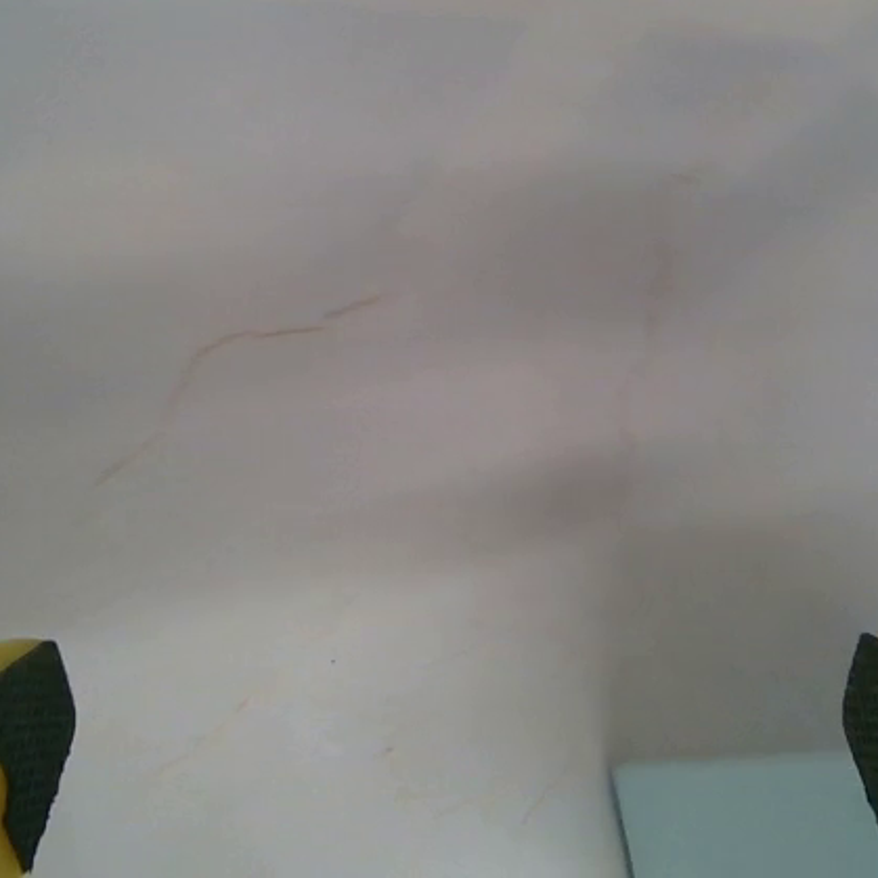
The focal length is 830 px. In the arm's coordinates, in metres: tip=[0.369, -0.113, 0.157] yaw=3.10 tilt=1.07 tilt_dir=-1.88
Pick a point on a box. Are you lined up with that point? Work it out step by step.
Box: pixel (728, 822)
Spot straight below the gripper: (219, 793)
Error right in the picture ≈ 0.158 m
Error up in the picture ≈ -0.003 m
Picture right, in the arm's axes = (cos(yaw), sin(yaw)) = (cos(3.10), sin(3.10)) = (-0.999, 0.042)
Picture up, in the arm's axes = (-sin(yaw), cos(yaw)) = (-0.042, -0.999)
Move = error right * picture right + error up * picture up = 0.158 * (-0.999, 0.042) + (-0.003) * (-0.042, -0.999) = (-0.158, 0.010) m
New position = tip + move = (0.369, -0.113) + (-0.158, 0.010) = (0.211, -0.103) m
Distance to move = sqrt((-0.158)^2 + 0.010^2) = 0.158 m
Lined up (within 0.02 m)? 0.158 >= 0.02, so no
